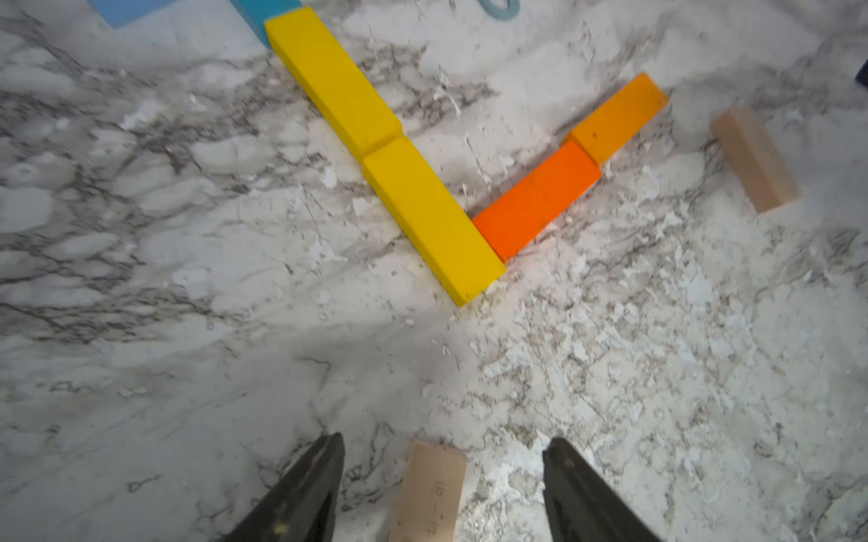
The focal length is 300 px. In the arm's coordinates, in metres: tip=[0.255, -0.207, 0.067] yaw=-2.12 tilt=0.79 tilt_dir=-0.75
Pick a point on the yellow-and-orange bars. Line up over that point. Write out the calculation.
Yellow-and-orange bars: at (432, 220)
Spot straight below the gripper: (414, 423)
Error right in the picture ≈ 0.004 m
Error up in the picture ≈ 0.093 m
Picture right, in the arm's axes = (cos(yaw), sin(yaw)) = (cos(-2.12), sin(-2.12)) = (-0.522, -0.853)
Picture up, in the arm's axes = (-sin(yaw), cos(yaw)) = (0.853, -0.522)
Move = error right * picture right + error up * picture up = 0.004 * (-0.522, -0.853) + 0.093 * (0.853, -0.522) = (0.077, -0.052) m
Goal = tip + move = (0.255, -0.207) + (0.077, -0.052) = (0.332, -0.259) m
Length of the move = sqrt(0.077^2 + (-0.052)^2) = 0.093 m
Already lined up (within 0.02 m)? 0.093 >= 0.02, so no
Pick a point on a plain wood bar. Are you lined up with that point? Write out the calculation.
Plain wood bar: at (430, 492)
Spot straight below the gripper: (414, 423)
Error right in the picture ≈ 0.006 m
Error up in the picture ≈ -0.025 m
Picture right, in the arm's axes = (cos(yaw), sin(yaw)) = (cos(-2.12), sin(-2.12)) = (-0.522, -0.853)
Picture up, in the arm's axes = (-sin(yaw), cos(yaw)) = (0.853, -0.522)
Move = error right * picture right + error up * picture up = 0.006 * (-0.522, -0.853) + (-0.025) * (0.853, -0.522) = (-0.024, 0.008) m
Goal = tip + move = (0.255, -0.207) + (-0.024, 0.008) = (0.231, -0.199) m
Length of the move = sqrt((-0.024)^2 + 0.008^2) = 0.025 m
Lined up (within 0.02 m)? 0.025 >= 0.02, so no
